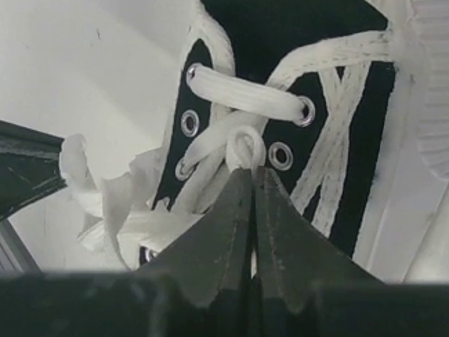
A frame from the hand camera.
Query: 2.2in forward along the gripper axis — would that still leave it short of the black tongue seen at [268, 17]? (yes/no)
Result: No
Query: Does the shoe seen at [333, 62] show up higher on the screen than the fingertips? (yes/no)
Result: Yes.
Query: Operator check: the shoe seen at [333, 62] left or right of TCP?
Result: Right, that's it.
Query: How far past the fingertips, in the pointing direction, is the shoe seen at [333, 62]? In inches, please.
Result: Approx. 0.8in.
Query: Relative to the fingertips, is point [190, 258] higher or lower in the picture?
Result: Point [190, 258] is lower in the picture.
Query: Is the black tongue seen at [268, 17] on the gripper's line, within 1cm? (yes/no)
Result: No
